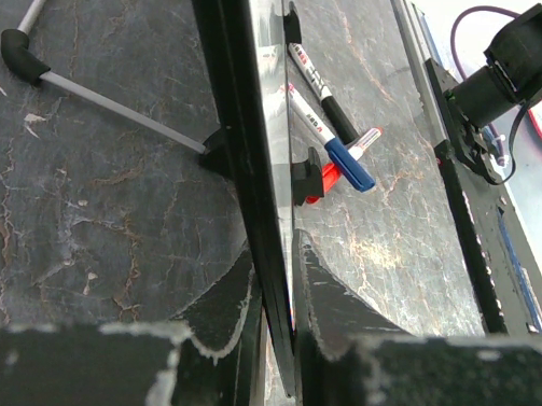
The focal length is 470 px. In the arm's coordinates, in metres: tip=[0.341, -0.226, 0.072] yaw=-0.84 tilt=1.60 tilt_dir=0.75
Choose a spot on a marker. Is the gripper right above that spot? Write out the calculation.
Marker: pixel (360, 179)
Where the gripper would land: (183, 315)
Error right in the image ≈ 0.104 m
Error up in the image ≈ 0.120 m
Image right, in the arm's axes = (cos(yaw), sin(yaw)) = (cos(-0.84), sin(-0.84)) = (0.667, -0.745)
Image up, in the arm's axes = (-sin(yaw), cos(yaw)) = (0.745, 0.667)
Move = error right × image right + error up × image up = 0.104 × (0.667, -0.745) + 0.120 × (0.745, 0.667) = (0.159, 0.003) m
Goal = tip + move = (0.341, -0.226) + (0.159, 0.003) = (0.500, -0.223) m
Distance to move = √(0.159² + 0.003²) = 0.159 m
Lined up (within 0.02 m)? 0.159 ≥ 0.02, so no
